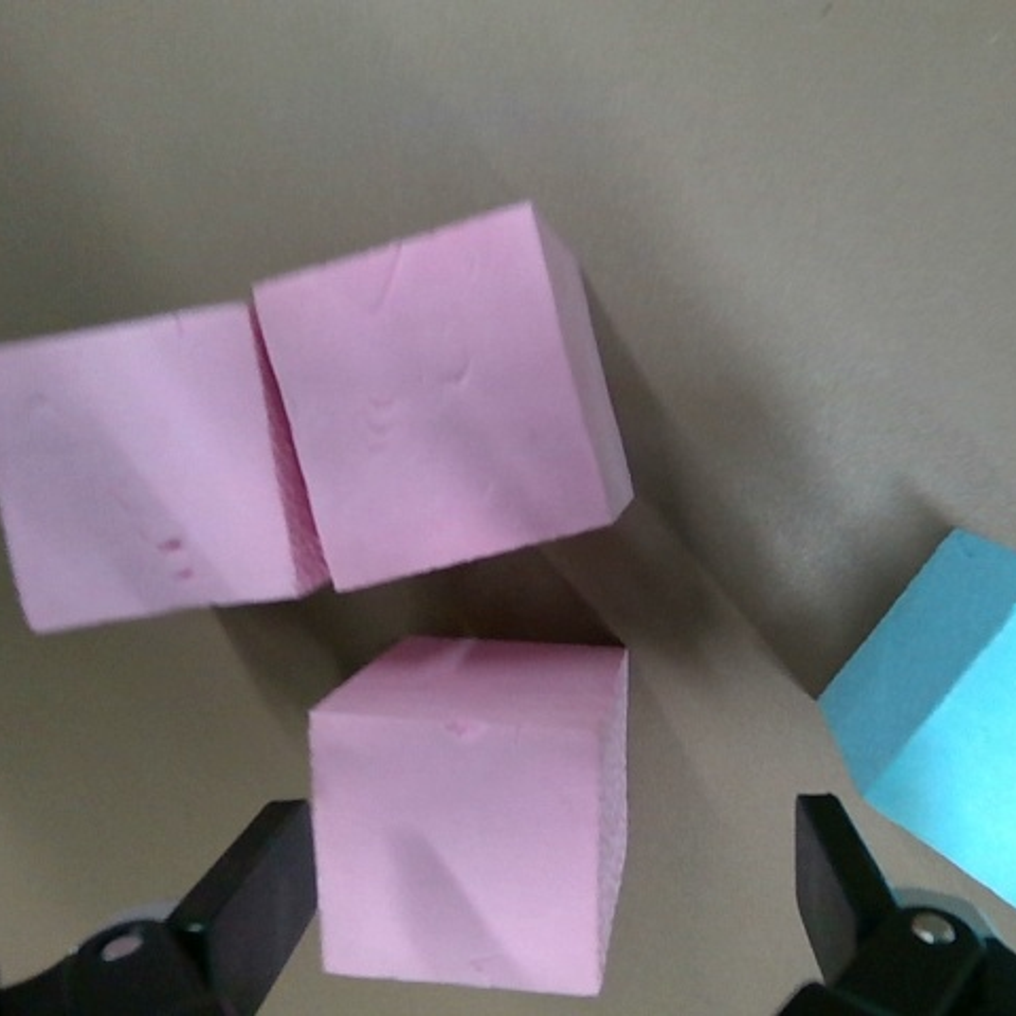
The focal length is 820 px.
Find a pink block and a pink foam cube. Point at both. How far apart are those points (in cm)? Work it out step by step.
Pink block: pixel (470, 824), depth ≈ 16.4 cm
Pink foam cube: pixel (136, 434), depth ≈ 16.6 cm
Offset across the image ≈ 10.4 cm
Depth offset = 16.6 − 16.4 = 0.2 cm
Distance = √(offset across the image² + depth offset²) = √(10.4² + 0.2²) = 10.4 cm
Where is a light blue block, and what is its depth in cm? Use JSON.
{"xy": [1008, 718], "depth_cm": 15.1}
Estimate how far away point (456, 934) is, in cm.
16.7
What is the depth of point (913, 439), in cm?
20.4
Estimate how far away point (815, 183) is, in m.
0.199
